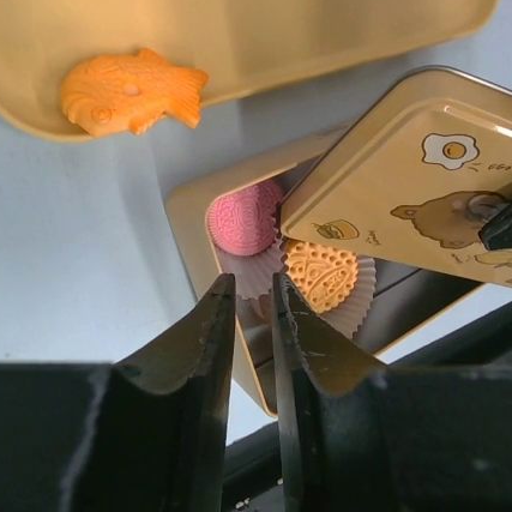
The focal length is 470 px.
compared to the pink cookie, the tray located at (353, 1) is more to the right in this shot.
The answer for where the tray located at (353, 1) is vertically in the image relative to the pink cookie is up.
